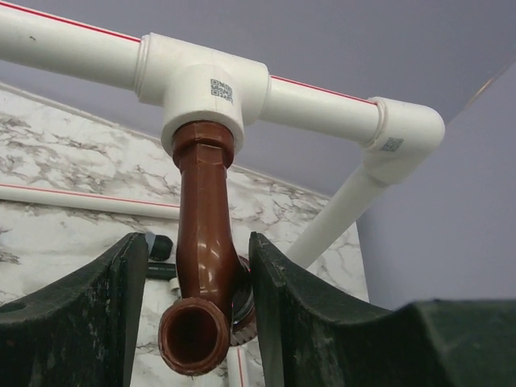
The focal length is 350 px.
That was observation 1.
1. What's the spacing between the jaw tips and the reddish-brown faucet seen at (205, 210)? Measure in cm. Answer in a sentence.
It measures 2.5 cm.
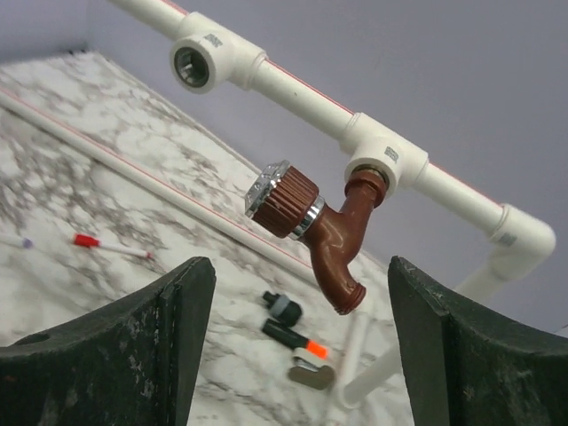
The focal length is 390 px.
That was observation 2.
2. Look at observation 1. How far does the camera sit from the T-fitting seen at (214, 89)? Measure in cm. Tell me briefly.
Maybe 15.4 cm.
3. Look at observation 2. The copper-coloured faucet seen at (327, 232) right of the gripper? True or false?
true
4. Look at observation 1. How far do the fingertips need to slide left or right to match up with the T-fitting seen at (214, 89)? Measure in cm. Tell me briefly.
Roughly 0.7 cm right.
